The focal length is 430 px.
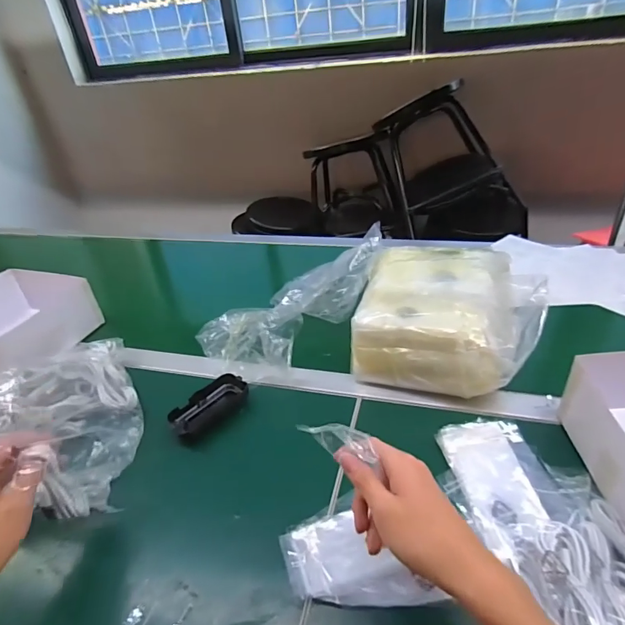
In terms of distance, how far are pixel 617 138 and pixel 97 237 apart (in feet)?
7.88

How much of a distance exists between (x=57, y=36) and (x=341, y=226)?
140.5cm

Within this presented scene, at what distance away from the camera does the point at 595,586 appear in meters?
0.35

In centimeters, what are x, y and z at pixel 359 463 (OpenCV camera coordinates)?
(3.9, 12.5, 35.7)

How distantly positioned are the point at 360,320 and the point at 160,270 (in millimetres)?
2085

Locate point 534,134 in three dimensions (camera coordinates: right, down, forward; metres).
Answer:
(1.063, -0.852, 2.057)

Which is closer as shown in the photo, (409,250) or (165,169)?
(409,250)

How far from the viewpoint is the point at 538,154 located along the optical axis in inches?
82.82

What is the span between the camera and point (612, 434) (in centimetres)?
40.7

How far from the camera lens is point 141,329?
2.45 m

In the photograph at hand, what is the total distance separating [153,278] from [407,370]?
7.028ft

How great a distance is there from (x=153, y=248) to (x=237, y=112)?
2.806ft

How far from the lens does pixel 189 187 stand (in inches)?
96.07

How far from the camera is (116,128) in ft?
6.90

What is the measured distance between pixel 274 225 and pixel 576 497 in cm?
154.1

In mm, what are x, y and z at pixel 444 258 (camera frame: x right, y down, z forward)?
(194, -79, 633)

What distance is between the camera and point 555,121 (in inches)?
76.83

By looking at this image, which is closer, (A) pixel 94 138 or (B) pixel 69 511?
(B) pixel 69 511

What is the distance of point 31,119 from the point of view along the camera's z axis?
192.5cm

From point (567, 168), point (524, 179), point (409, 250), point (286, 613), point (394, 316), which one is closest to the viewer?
point (286, 613)

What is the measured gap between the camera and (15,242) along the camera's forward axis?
1.84 m

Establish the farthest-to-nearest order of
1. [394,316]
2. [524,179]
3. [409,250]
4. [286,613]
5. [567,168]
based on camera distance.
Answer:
[524,179], [567,168], [409,250], [394,316], [286,613]

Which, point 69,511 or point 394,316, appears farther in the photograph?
point 394,316
